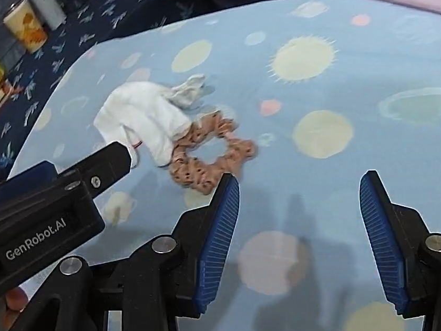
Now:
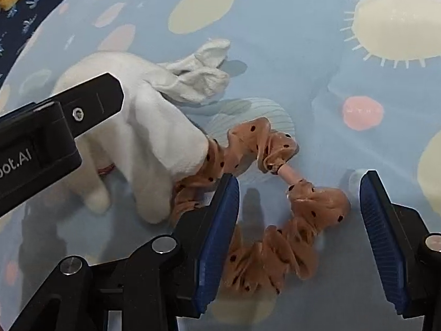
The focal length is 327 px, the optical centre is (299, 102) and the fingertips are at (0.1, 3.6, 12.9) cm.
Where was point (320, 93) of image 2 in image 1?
[250, 98]
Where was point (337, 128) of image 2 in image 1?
[256, 115]
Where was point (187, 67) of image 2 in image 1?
[182, 88]
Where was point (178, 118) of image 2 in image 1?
[177, 111]
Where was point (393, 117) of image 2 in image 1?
[286, 107]
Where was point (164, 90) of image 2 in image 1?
[170, 99]
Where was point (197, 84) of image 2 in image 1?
[187, 95]
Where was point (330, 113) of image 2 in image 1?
[254, 108]
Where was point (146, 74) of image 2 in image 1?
[160, 91]
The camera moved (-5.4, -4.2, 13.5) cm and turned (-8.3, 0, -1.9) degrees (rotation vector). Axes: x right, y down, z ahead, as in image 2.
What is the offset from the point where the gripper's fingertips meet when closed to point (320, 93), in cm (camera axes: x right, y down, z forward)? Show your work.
Same point in image 1: (250, 98)
Lens distortion: small
Without the rotation = (250, 98) rotated by (8.3, 0, 1.9) degrees = (250, 49)
Shift in x = 250 - 320 = -70 px
Pixels from centre = 250 - 299 = -49 px
Depth = (focal length · move right - pixels from centre · move ahead) / shift = (327 · (-5.4) - (-49) · 13.5) / (-70) = (-1765.8 - (-661.5)) / (-70) = -1104.3 / (-70) = 15.8 cm
Right of the camera = (x - centre x) · depth / focal length = (320 - 299) · 15.8 / 327 = 1.0 cm
Down from the camera = (y - centre y) · depth / focal length = (93 - 102) · 15.8 / 327 = -0.4 cm
Offset = (right, down, depth) - fingertips = (1.0, -0.4, 15.8) - (0.1, 3.6, 12.9) = (0.9, -4.0, 2.9) cm
Between the fingers? no
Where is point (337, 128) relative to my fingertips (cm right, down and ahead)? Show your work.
Same point in image 1: (256, 115)
Lens distortion: small
Without the rotation = (256, 115) rotated by (8.3, 0, 1.9) degrees = (256, 66)
Shift in x = 256 - 337 = -81 px
Pixels from centre = 256 - 299 = -43 px
Depth = (focal length · move right - pixels from centre · move ahead) / shift = (327 · (-5.4) - (-43) · 13.5) / (-81) = (-1765.8 - (-580.5)) / (-81) = -1185.3 / (-81) = 14.6 cm
Right of the camera = (x - centre x) · depth / focal length = (337 - 299) · 14.6 / 327 = 1.7 cm
Down from the camera = (y - centre y) · depth / focal length = (128 - 102) · 14.6 / 327 = 1.2 cm
Offset = (right, down, depth) - fingertips = (1.7, 1.2, 14.6) - (0.1, 3.6, 12.9) = (1.6, -2.4, 1.7) cm
Between the fingers? no
